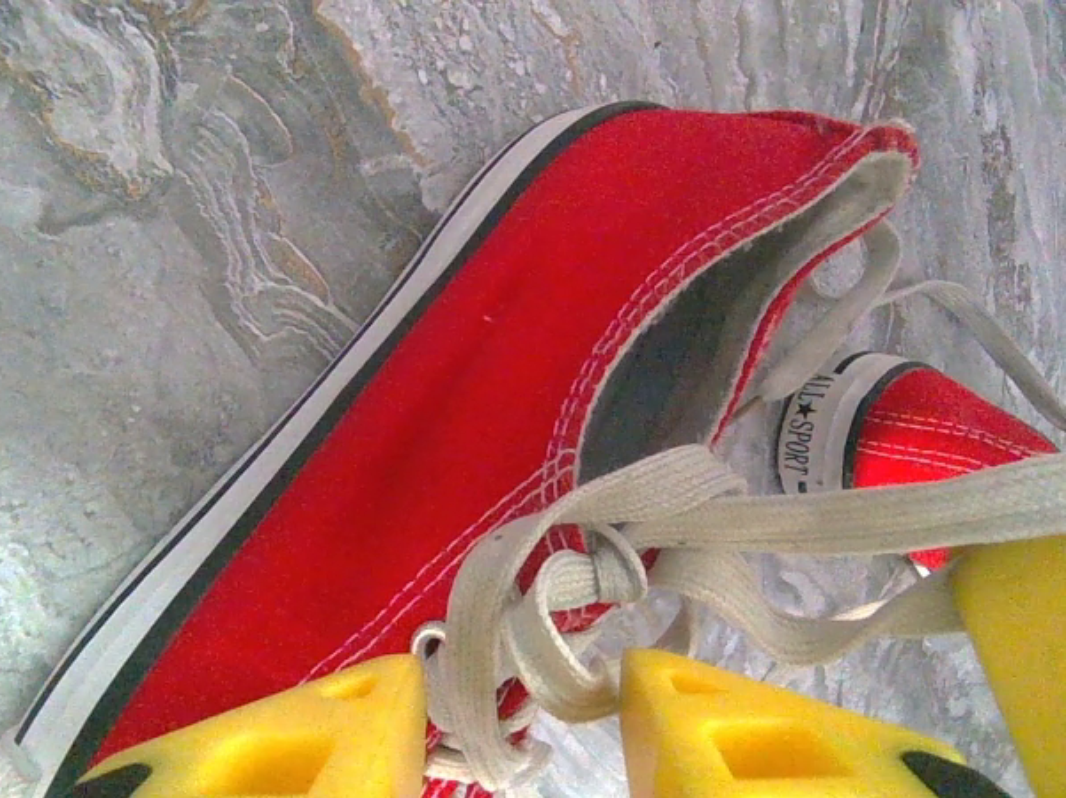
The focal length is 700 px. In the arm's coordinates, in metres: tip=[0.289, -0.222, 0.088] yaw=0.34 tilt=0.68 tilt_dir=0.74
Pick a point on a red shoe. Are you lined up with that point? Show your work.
Red shoe: at (582, 318)
Where the gripper would land if it went straight down: (516, 688)
Error right in the image ≈ 0.029 m
Error up in the image ≈ 0.047 m
Image right, in the arm's axes = (cos(yaw), sin(yaw)) = (cos(0.34), sin(0.34)) = (0.943, 0.333)
Image up, in the arm's axes = (-sin(yaw), cos(yaw)) = (-0.333, 0.943)
Move = error right × image right + error up × image up = 0.029 × (0.943, 0.333) + 0.047 × (-0.333, 0.943) = (0.012, 0.054) m
Goal = tip + move = (0.289, -0.222) + (0.012, 0.054) = (0.301, -0.168) m
Length of the move = √(0.012² + 0.054²) = 0.055 m
Lined up (within 0.02 m)? 0.055 ≥ 0.02, so no
